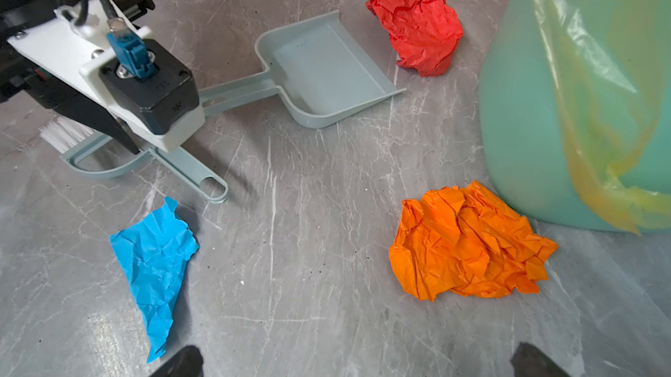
Ranking the orange scrap at [466, 247] and the dustpan at [326, 79] by distance from the camera, which comes out farther?
Answer:
The dustpan.
To pick up the orange scrap at [466, 247], how wide is it across?
Answer:
11.4cm.
